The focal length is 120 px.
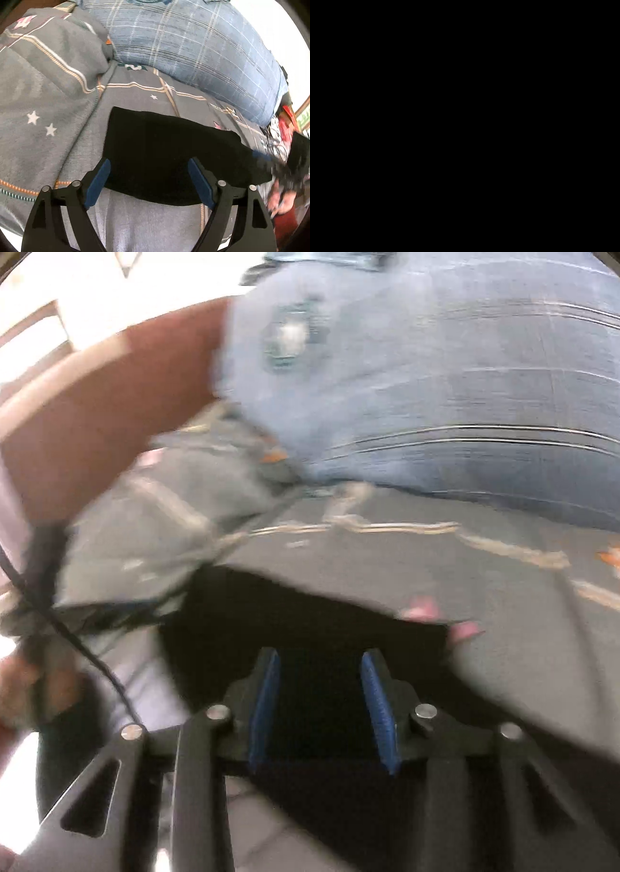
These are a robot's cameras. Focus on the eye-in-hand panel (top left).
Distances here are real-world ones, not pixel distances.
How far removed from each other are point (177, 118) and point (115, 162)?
0.148 meters

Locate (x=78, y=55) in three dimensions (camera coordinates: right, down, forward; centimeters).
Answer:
(-14.4, -14.3, 18.0)

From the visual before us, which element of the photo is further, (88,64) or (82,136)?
(88,64)

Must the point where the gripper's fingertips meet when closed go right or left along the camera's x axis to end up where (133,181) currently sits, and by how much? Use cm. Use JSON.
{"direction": "left", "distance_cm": 2.1}

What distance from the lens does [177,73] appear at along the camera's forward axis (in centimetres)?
37.7

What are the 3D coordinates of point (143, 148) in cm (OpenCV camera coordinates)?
(-1.0, 3.3, 17.7)

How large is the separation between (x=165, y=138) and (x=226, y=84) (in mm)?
409

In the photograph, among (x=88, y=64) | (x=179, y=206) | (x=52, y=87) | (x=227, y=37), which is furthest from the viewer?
(x=227, y=37)

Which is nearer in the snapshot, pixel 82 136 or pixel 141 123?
pixel 82 136

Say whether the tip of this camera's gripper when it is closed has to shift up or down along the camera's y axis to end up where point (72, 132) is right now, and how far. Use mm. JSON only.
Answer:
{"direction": "up", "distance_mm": 27}

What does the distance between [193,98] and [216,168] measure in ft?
0.711

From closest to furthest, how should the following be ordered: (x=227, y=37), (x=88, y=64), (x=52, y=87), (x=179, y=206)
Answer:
(x=52, y=87) → (x=179, y=206) → (x=88, y=64) → (x=227, y=37)

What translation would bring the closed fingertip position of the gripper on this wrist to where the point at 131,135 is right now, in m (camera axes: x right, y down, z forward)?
(-0.028, -0.022, 0.052)

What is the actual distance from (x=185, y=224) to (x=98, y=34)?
17.50 inches

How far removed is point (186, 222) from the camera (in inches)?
5.46

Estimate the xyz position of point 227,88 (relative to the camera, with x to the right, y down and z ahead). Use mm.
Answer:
(336, -163, 417)

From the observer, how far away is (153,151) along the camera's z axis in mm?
178

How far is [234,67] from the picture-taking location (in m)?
0.354

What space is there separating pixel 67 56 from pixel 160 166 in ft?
0.827

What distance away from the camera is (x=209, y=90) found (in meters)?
0.434

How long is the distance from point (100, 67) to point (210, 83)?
1.296 feet

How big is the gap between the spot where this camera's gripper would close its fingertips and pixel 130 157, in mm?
45

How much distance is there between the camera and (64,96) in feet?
0.467

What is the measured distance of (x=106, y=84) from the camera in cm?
24.8

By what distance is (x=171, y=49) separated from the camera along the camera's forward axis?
319 millimetres

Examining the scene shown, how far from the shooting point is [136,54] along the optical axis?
32.4 centimetres

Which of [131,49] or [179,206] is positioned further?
[131,49]
